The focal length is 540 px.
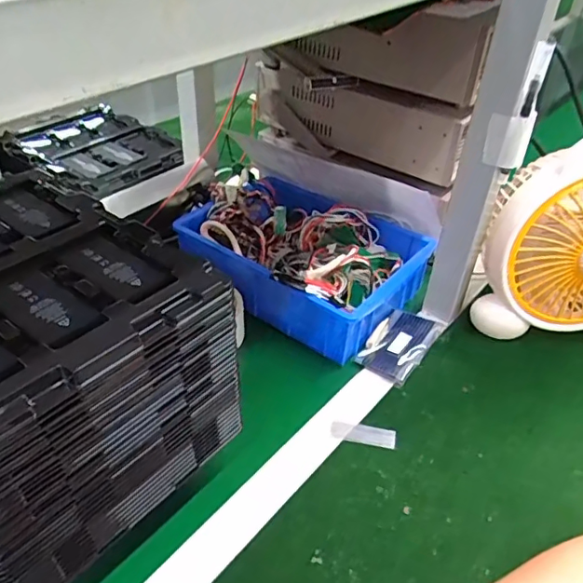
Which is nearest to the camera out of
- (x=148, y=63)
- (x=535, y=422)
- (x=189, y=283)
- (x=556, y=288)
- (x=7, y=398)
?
(x=148, y=63)

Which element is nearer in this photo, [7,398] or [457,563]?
[7,398]

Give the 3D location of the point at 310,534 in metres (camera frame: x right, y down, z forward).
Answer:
(0.017, 0.215, 0.469)

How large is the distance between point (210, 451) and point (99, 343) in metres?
0.169

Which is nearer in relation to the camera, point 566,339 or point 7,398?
point 7,398

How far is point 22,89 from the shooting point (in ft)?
0.665

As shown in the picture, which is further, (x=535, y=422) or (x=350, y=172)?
(x=350, y=172)

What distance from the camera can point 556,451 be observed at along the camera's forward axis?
21.56 inches

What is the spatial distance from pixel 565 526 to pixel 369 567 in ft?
0.615

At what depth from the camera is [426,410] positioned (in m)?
0.591

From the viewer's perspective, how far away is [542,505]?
50.1cm

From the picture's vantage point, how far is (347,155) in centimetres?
83.3

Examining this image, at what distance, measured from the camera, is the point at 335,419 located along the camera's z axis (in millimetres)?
572

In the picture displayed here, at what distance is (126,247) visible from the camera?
42.5 cm

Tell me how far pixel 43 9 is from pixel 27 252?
257 millimetres

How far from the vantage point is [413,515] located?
0.488 m

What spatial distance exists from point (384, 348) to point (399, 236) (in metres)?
0.177

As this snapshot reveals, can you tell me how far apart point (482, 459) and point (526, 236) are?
9.66 inches

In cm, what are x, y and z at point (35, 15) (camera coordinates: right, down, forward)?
(-9.0, -9.7, 19.6)

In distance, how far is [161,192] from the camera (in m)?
0.745

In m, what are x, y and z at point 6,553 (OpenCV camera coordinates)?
(-0.175, 0.161, 0.323)

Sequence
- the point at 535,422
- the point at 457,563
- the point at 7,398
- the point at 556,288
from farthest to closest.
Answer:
the point at 556,288 → the point at 535,422 → the point at 457,563 → the point at 7,398

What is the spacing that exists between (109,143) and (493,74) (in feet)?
2.108
